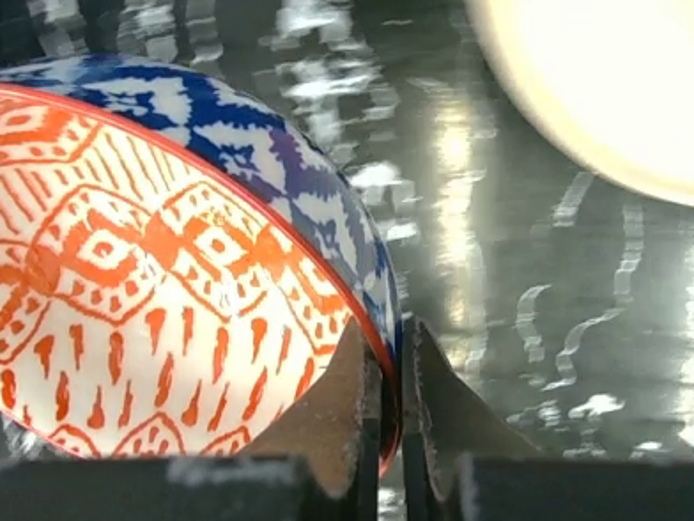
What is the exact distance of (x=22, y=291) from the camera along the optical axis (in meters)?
0.167

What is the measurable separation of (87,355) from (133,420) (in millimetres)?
20

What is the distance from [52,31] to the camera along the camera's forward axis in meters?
0.398

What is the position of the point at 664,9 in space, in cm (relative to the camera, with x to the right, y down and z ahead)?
(12.2, -9.6, 25.3)

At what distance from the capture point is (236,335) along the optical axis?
0.550 feet

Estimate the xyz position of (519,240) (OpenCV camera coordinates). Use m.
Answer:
(0.079, -0.009, 0.313)

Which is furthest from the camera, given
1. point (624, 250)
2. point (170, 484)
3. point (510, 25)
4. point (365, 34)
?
point (365, 34)

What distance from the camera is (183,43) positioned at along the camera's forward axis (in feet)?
1.181

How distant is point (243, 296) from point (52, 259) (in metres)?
0.045

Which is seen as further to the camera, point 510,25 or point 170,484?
point 510,25

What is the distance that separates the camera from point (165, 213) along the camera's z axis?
0.157 m

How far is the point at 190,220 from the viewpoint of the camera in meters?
0.157

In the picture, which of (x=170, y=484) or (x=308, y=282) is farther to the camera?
(x=308, y=282)

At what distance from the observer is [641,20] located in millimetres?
257

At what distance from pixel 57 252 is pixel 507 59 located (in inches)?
7.51

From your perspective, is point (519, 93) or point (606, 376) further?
point (606, 376)

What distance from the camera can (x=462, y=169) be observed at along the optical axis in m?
0.314

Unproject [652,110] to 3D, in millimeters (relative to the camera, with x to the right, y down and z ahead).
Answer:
(121, -59, 265)

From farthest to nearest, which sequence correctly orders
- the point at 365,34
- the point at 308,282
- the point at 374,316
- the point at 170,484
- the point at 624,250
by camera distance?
the point at 365,34
the point at 624,250
the point at 308,282
the point at 374,316
the point at 170,484

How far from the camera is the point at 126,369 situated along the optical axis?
0.177 m

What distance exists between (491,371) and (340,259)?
25.6 cm

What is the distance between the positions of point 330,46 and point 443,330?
14.9 cm

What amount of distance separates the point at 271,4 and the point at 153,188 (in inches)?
8.17
